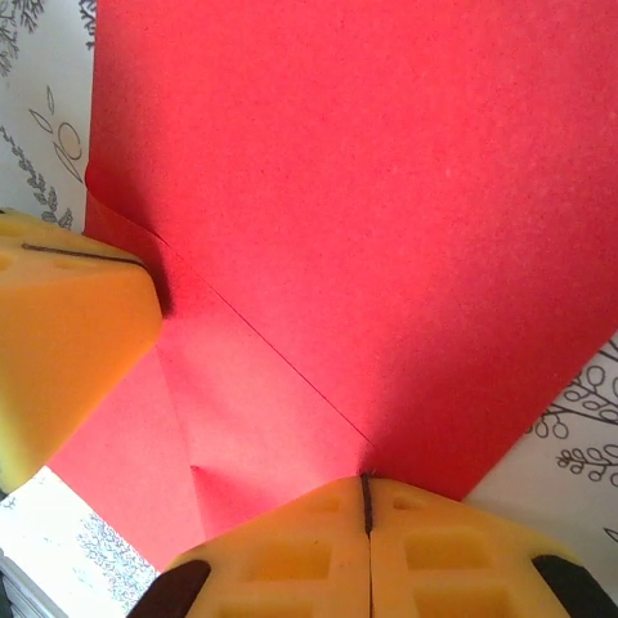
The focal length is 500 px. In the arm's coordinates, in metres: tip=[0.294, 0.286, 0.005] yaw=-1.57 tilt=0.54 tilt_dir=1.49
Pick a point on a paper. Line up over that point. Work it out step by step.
Paper: pixel (399, 207)
Spot straight below the gripper: (370, 500)
Gap right in the image ≈ 0.006 m
Gap up in the image ≈ 0.055 m
Image right, in the arm's axes = (cos(yaw), sin(yaw)) = (cos(-1.57), sin(-1.57)) = (0.001, -1.000)
Image up, in the arm's axes = (-sin(yaw), cos(yaw)) = (1.000, 0.001)
Move = gap right × image right + gap up × image up = 0.006 × (0.001, -1.000) + 0.055 × (1.000, 0.001) = (0.055, -0.006) m
Target = tip + move = (0.294, 0.286) + (0.055, -0.006) = (0.349, 0.280) m
Length of the move = √(0.055² + (-0.006)²) = 0.055 m
Lined up to begin with (within 0.02 m)? 0.055 ≥ 0.02, so no
